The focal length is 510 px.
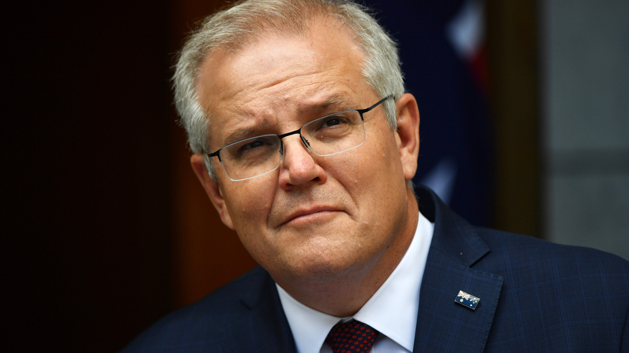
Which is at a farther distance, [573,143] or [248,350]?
[573,143]

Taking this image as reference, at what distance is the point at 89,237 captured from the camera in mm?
2666

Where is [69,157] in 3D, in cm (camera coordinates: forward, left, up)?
(258, 123, 10)

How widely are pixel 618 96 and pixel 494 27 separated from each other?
0.90 meters

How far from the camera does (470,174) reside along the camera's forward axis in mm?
3250

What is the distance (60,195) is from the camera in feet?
8.32

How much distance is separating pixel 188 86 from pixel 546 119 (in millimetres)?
2416

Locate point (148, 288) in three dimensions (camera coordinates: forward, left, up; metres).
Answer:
(2.99, 0.97, -0.65)

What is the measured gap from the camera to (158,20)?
3016 millimetres

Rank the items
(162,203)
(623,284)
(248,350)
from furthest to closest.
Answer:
1. (162,203)
2. (248,350)
3. (623,284)

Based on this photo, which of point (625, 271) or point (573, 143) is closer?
point (625, 271)

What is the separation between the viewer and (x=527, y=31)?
3.35 metres

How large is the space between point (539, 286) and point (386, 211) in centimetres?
57

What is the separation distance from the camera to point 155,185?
3041 millimetres

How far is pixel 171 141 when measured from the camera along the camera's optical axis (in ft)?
10.2

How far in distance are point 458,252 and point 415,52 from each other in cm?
164

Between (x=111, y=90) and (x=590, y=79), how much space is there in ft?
9.63

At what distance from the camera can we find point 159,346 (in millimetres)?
2146

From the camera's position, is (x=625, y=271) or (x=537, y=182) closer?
(x=625, y=271)

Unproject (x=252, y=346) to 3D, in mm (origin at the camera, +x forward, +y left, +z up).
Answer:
(2021, 244, -672)

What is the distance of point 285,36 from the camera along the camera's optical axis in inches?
71.6

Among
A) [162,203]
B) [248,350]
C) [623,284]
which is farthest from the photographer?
[162,203]

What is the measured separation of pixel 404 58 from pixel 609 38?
137cm
